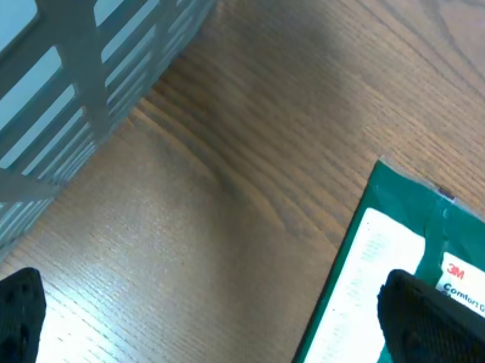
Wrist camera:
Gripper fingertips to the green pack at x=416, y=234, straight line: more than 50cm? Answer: no
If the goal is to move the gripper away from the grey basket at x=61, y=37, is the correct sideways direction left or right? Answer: right
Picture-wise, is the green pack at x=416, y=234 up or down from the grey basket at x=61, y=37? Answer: down
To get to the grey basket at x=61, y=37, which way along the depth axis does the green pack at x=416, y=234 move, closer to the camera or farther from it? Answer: closer
